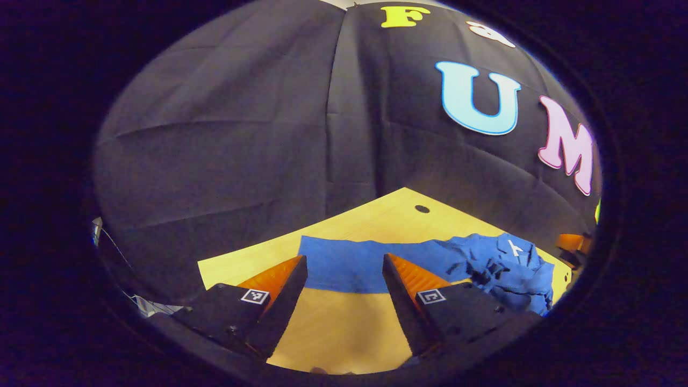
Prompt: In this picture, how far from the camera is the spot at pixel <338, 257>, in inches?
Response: Approx. 12.9 in

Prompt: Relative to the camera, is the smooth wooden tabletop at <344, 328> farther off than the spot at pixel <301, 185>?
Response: No

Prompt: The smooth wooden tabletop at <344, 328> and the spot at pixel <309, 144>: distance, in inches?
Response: Approx. 28.3 in

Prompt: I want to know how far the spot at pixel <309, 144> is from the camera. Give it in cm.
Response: Approx. 70.0 cm

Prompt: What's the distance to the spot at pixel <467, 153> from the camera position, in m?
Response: Approx. 0.460 m

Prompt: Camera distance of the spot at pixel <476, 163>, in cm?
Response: Approx. 44.9 cm

